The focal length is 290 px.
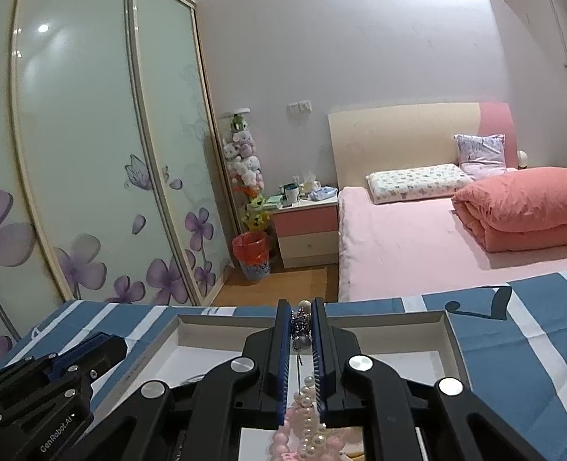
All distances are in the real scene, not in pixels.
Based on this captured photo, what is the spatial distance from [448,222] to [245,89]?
1713mm

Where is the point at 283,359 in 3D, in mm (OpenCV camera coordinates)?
(0, 39, 83)

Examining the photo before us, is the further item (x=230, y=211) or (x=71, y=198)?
(x=230, y=211)

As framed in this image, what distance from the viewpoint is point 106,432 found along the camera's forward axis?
46 mm

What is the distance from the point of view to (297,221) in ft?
6.437

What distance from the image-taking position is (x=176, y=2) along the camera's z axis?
1591 millimetres

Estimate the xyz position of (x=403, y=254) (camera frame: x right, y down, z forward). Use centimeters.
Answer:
(47.1, 9.3, 107.5)

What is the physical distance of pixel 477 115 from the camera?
66.28 inches

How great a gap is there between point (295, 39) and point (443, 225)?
1.677 meters

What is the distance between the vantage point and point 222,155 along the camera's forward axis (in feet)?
7.206

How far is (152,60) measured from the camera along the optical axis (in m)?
1.414

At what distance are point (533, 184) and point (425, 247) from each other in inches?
21.58

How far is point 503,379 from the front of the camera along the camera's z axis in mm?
184

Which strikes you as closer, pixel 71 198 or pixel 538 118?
pixel 71 198

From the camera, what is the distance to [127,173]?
4.167 ft

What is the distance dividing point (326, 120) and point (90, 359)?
212.8cm

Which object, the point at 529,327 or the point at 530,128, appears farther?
the point at 530,128
